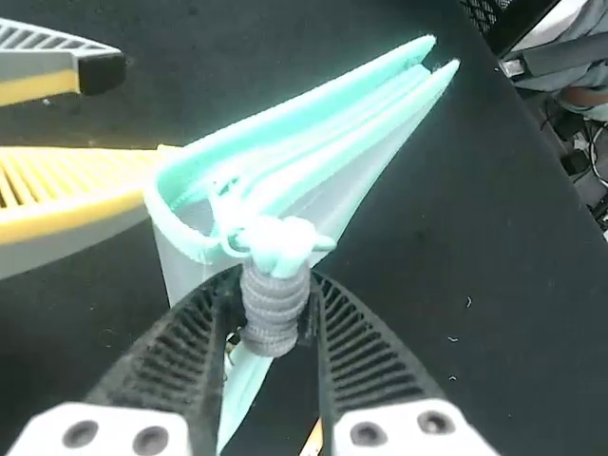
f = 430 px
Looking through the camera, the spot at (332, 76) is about 38.3 centimeters away.
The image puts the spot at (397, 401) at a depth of 8.3 centimeters.
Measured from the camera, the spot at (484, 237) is 38.7 centimeters away.
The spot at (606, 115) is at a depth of 145.1 centimeters.
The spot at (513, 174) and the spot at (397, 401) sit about 38.3 centimeters from each other.
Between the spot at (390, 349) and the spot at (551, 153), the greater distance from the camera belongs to the spot at (551, 153).
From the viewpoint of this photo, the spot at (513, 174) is 41.0 centimeters away.
